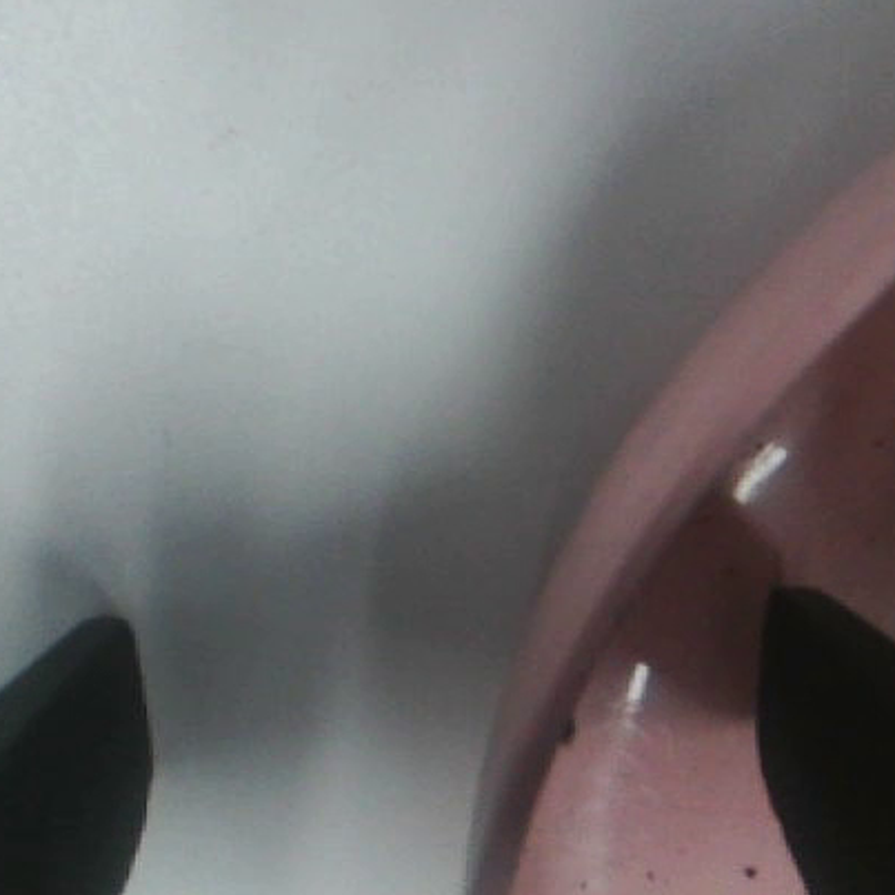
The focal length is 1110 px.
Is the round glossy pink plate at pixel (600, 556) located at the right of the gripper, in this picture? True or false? true
